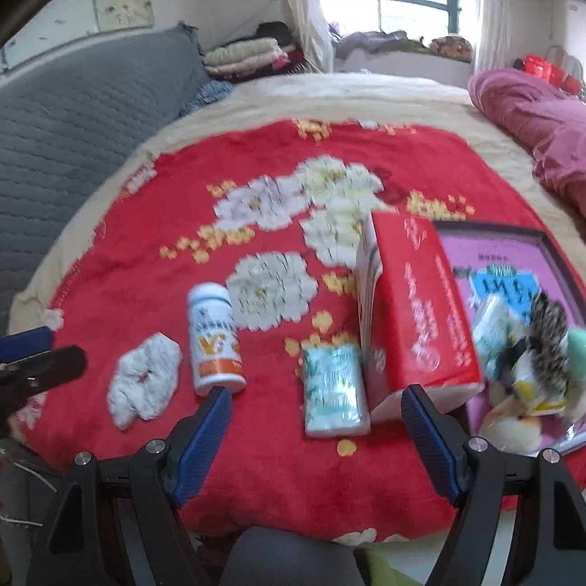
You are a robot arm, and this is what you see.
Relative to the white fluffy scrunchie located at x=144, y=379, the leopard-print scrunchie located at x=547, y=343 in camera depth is closer.
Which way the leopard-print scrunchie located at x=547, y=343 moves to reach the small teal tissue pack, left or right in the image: left.
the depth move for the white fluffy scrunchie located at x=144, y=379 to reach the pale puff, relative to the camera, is closer
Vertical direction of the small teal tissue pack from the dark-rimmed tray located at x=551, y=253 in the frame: down
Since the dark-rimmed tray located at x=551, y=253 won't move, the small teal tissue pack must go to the right in the image to meet it.
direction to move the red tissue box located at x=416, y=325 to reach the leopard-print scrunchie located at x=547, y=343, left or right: right
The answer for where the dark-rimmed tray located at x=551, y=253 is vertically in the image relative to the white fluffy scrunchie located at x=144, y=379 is up.
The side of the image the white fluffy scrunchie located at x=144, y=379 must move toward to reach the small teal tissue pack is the right.
